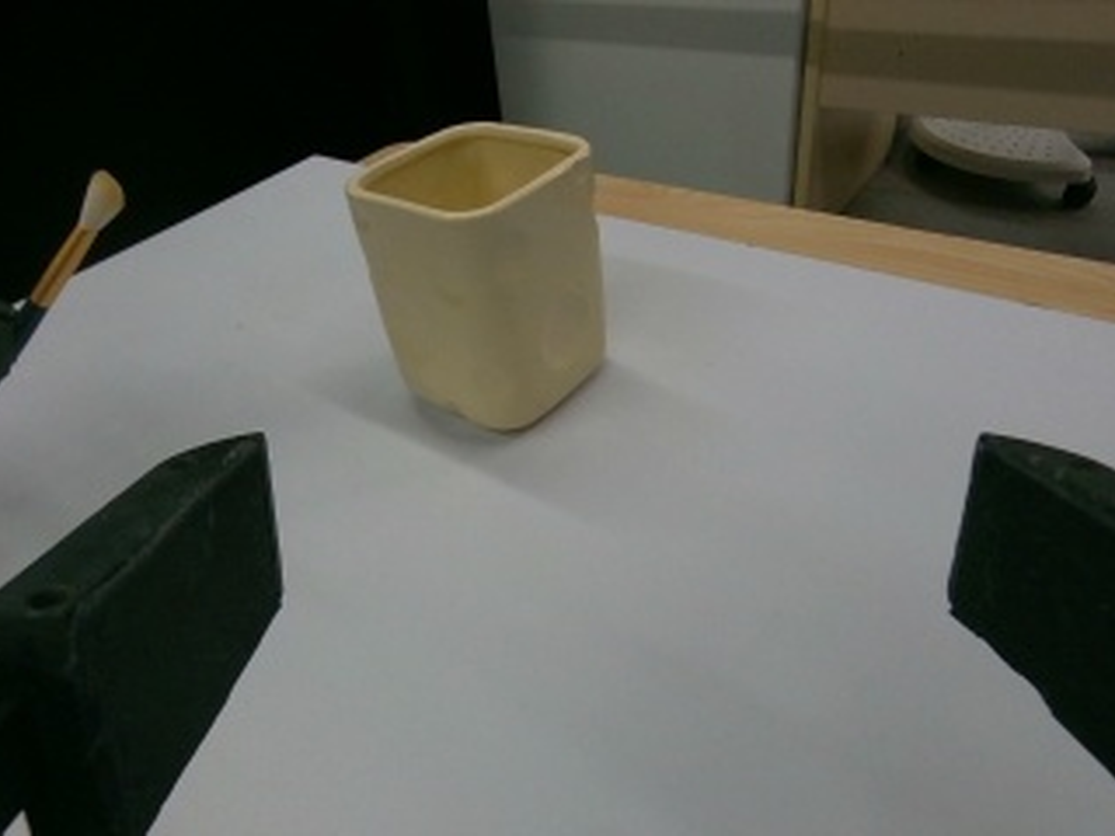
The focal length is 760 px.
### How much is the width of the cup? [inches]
3.7in

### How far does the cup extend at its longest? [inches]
5.4in

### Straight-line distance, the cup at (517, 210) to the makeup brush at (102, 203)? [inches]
5.7in

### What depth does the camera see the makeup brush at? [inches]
10.4in

